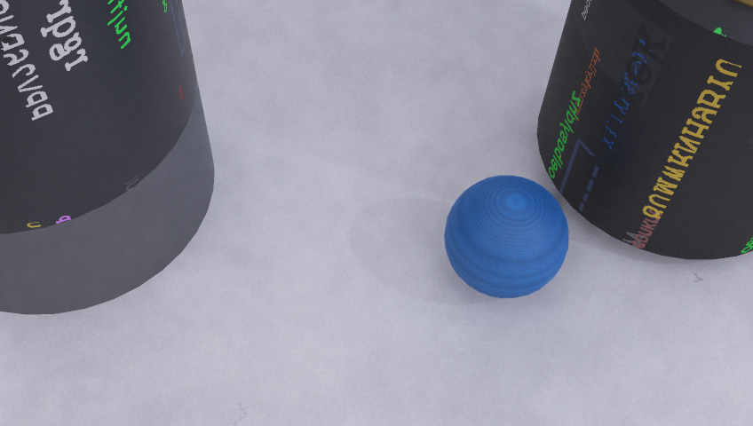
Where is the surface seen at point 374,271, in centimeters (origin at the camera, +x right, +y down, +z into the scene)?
(-0.1, 1.6, 24.6)

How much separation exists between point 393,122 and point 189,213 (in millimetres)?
73

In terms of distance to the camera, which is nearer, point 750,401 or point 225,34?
point 750,401

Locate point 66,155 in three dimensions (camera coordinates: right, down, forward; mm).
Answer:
(-67, -12, 188)

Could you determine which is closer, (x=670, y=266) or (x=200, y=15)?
(x=670, y=266)

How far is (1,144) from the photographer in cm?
17.7

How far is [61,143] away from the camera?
18.5 centimetres

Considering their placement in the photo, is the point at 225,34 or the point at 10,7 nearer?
the point at 10,7

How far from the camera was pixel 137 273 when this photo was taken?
236 mm

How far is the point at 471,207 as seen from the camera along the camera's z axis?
224mm

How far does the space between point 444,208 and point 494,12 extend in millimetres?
87

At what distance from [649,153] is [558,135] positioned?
35mm

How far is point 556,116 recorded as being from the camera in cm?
24.5

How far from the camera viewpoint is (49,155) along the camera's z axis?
7.30 inches

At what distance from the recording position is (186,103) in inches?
8.61

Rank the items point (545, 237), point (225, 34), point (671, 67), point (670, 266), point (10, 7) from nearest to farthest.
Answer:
point (10, 7)
point (671, 67)
point (545, 237)
point (670, 266)
point (225, 34)

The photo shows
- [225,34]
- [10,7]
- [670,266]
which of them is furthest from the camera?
[225,34]

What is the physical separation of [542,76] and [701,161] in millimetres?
89

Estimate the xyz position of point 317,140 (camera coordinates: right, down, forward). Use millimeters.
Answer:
(-18, -23, 272)

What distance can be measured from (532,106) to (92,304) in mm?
149

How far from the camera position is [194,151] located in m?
0.23

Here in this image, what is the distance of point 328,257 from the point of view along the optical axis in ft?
0.81

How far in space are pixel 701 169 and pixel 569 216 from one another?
2.06 inches
